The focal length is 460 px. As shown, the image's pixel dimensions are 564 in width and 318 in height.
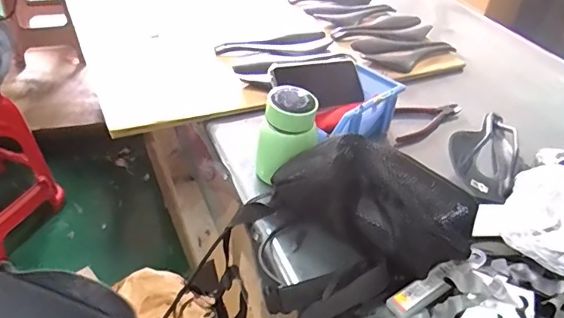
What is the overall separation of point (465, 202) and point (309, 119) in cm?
20.6

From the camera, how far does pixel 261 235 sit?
0.561m

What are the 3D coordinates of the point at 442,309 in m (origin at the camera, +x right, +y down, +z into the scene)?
(0.166, 0.155, 0.480)

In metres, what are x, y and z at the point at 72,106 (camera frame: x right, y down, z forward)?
(-0.978, -0.244, 2.142)

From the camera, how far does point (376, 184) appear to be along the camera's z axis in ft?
1.677

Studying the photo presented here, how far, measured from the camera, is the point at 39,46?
241.4 centimetres

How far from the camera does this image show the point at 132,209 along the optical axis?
179.2 cm

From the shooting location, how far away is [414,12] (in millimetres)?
1194

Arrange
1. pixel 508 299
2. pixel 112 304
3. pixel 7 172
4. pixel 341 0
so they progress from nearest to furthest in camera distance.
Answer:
pixel 112 304, pixel 508 299, pixel 341 0, pixel 7 172

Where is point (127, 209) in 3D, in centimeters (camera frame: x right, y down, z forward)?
(-60.0, 19.7, 178.5)

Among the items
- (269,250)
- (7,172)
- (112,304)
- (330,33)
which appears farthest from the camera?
(7,172)

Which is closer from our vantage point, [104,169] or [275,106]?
[275,106]

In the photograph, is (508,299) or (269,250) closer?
(508,299)

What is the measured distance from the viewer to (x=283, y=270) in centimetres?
52.0

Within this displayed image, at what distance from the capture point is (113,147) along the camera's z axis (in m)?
1.998

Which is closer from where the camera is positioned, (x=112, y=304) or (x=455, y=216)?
(x=112, y=304)

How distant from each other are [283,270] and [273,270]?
1.3 cm

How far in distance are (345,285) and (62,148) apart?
5.844ft

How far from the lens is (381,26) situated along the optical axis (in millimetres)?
1058

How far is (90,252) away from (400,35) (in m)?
1.349

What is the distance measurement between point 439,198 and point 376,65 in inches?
18.81

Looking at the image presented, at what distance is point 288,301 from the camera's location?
47.7 centimetres

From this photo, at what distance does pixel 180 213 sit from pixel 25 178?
2.763 feet
